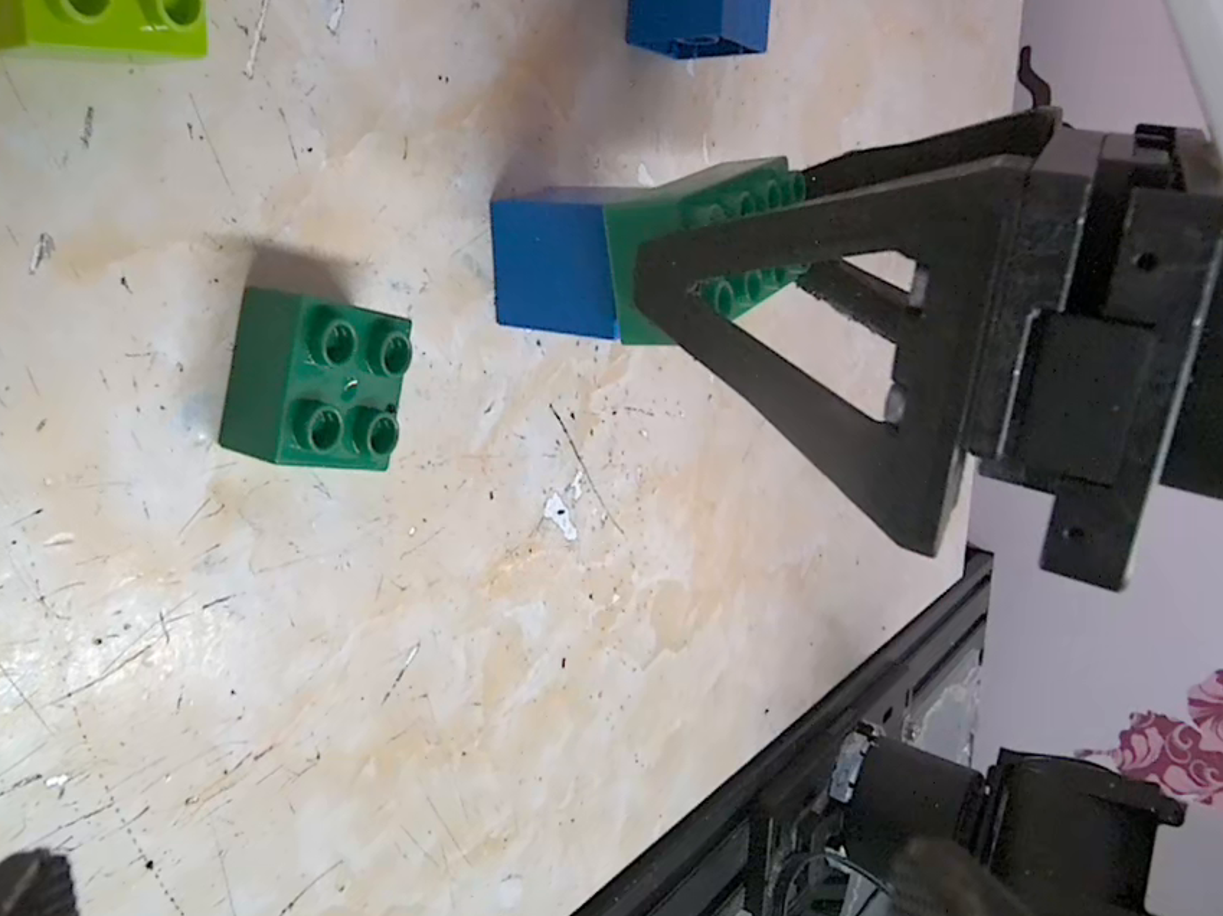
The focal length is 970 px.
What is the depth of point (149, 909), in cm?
19.7
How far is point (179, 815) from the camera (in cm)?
20.0
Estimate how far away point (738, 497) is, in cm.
39.1
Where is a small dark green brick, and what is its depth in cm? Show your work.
Pixel: (320, 355)
Endpoints: (231, 368), (398, 398)
Size in pixels = sqrt((398 - 231)**2 + (398 - 368)**2) = 170 px
True size ~ 3.5 cm
Distance = focal length * true size / size in pixels = 970 * 3.5 / 170 = 20.0 cm
